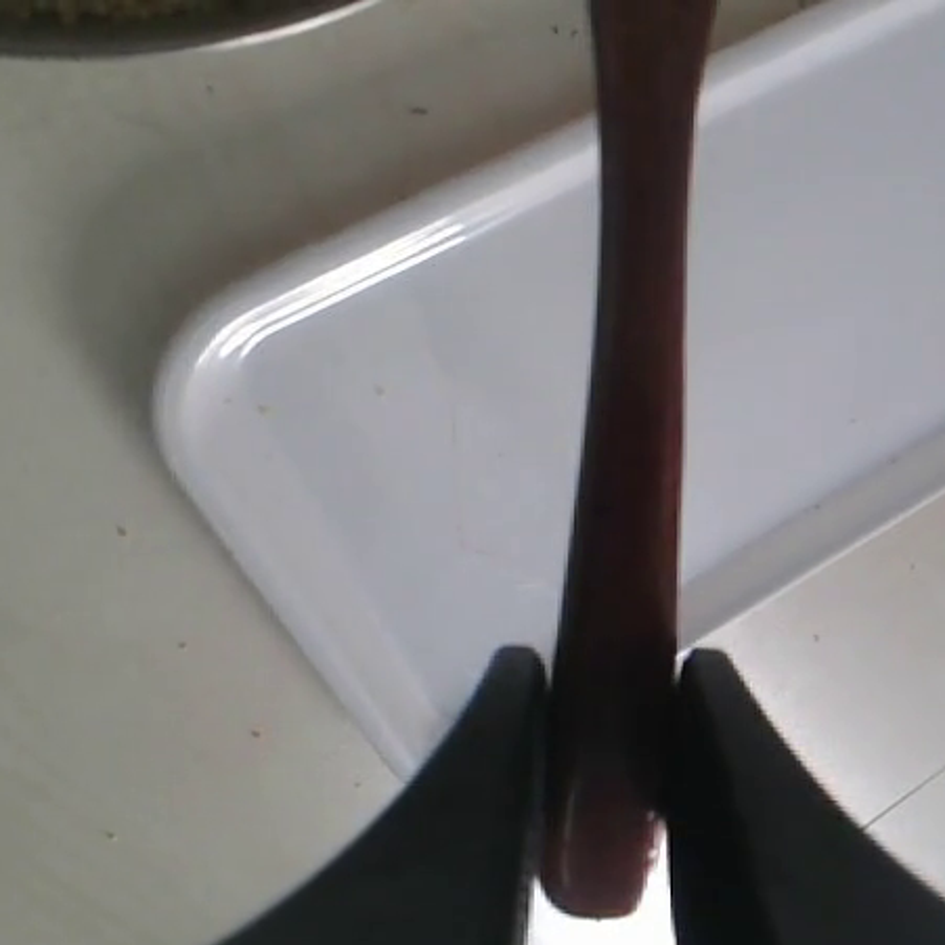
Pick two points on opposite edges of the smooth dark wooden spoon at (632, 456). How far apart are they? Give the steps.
Actual span ≈ 1.0 cm
Edges: (584, 454), (682, 460)
Span in the image = √((682 - 584)² + (460 - 454)²) = 98 px
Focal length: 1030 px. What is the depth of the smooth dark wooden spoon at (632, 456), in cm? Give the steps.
Depth = focal length · actual span / span in the image = 1030 · 1.0 / 98 = 10.5 cm
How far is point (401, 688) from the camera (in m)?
0.300
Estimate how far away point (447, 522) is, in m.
0.274
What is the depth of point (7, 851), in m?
0.262
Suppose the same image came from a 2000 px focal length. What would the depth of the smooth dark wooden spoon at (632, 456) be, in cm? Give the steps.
Depth = focal length · actual span / span in the image = 2000 · 1.0 / 98 = 20.4 cm
